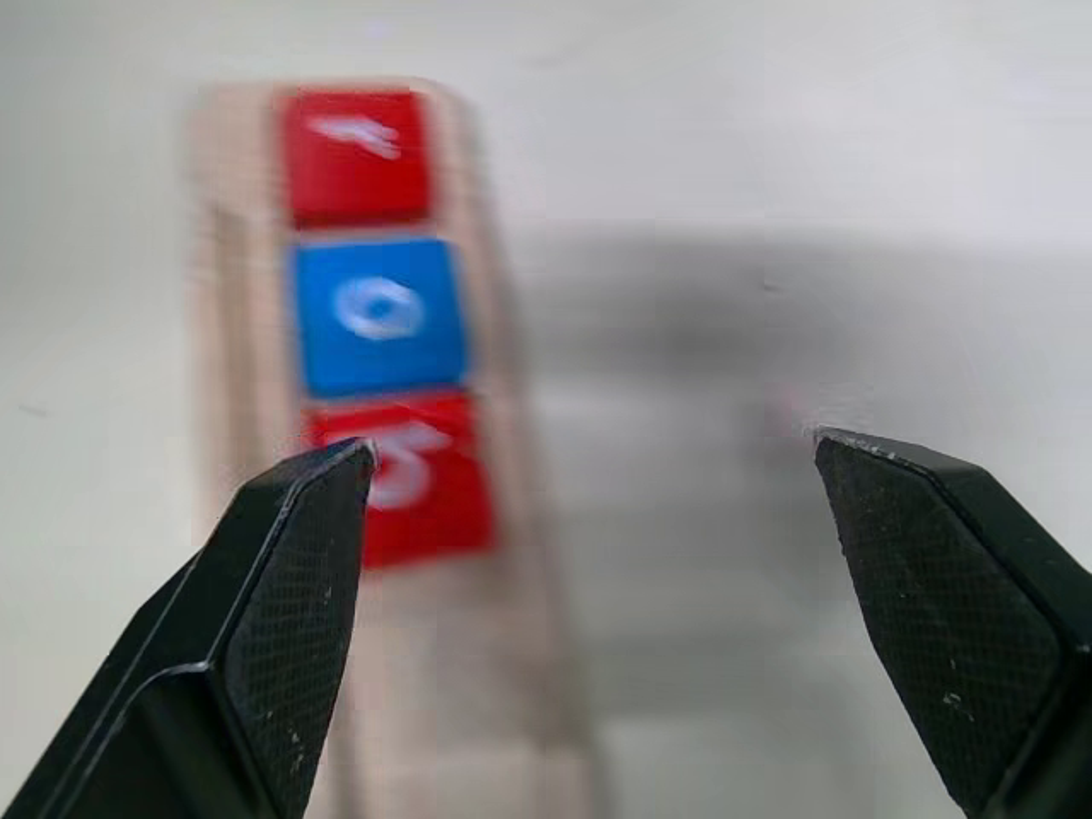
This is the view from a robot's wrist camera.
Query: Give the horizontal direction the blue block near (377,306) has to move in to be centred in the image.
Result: right
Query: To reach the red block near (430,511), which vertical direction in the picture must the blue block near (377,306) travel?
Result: down
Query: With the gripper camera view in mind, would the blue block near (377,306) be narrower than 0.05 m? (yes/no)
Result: yes
